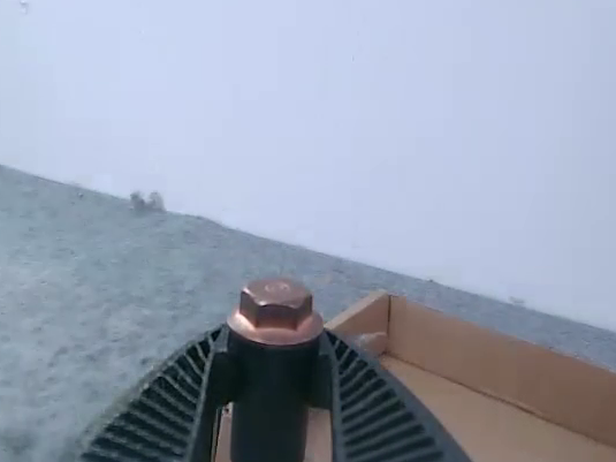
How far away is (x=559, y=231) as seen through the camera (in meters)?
0.462

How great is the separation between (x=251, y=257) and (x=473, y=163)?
22.2 cm

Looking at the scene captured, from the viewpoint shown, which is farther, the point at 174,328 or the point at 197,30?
the point at 197,30

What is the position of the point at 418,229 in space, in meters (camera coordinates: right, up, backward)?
(0.105, 0.001, -0.502)

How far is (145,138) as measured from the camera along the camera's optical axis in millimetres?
574

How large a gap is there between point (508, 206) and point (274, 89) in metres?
0.242

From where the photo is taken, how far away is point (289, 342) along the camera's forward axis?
0.365 feet

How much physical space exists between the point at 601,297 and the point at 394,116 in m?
0.240

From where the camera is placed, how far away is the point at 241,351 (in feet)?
0.375

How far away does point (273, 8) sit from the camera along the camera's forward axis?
47.7 centimetres

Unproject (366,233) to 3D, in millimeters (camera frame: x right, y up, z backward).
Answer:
(58, -2, -521)

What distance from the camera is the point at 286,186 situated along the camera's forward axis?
534 mm

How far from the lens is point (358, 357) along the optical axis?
0.355 feet

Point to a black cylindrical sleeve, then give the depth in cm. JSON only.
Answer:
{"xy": [271, 409], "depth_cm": 11.8}

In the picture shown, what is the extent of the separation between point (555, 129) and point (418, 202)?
127 millimetres

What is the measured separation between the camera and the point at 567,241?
1.517ft

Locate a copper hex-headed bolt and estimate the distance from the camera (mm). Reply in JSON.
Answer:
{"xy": [275, 307], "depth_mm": 113}
